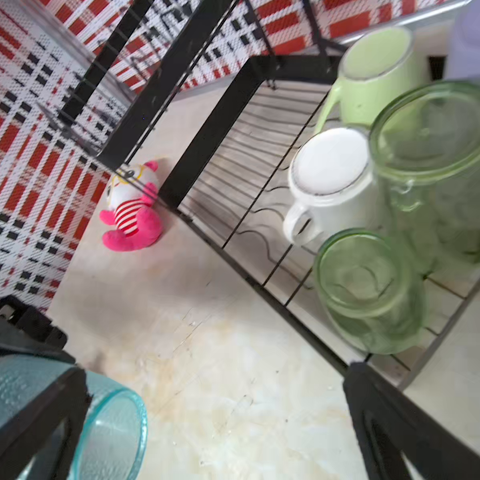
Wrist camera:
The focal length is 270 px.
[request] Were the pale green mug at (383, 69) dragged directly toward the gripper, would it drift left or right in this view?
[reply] left
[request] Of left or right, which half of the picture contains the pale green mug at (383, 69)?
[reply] right
